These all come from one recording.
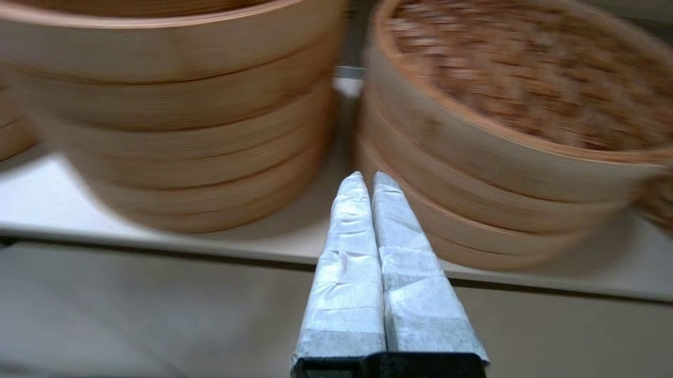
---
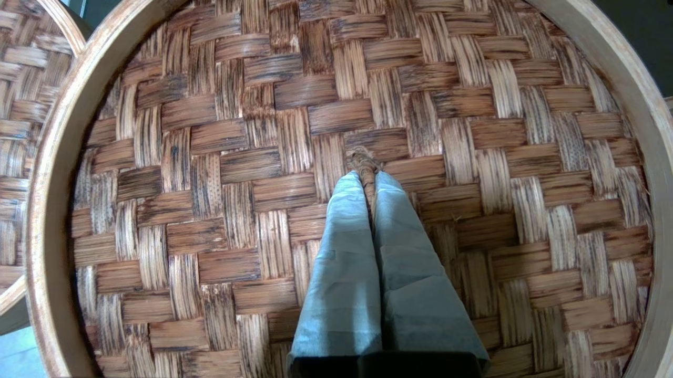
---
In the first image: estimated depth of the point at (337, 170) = 36.0 centimeters.
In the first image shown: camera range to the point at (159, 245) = 30.2 centimeters.
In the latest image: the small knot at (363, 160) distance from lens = 14.6 centimeters.
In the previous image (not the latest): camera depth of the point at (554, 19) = 32.1 centimeters.
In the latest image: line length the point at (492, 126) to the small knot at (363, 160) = 5.8 centimeters.
